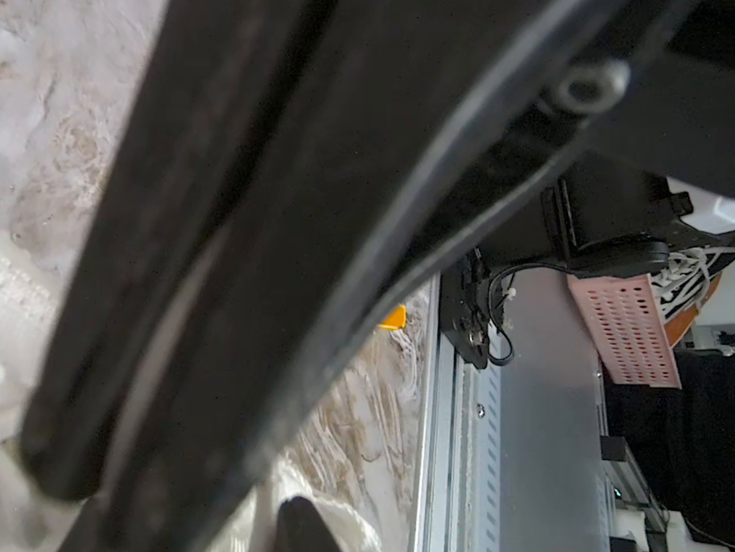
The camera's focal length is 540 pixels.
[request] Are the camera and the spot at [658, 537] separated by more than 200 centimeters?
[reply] No.
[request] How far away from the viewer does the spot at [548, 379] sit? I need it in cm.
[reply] Estimated at 66.9 centimeters.
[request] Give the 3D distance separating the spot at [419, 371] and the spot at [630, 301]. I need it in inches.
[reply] approx 20.8 inches
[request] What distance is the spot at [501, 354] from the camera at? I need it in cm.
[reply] Looks like 51.9 centimeters.
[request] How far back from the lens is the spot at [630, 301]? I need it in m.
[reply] Estimated at 0.824 meters.
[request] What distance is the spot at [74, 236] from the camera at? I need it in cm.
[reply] The depth is 15.7 centimeters.
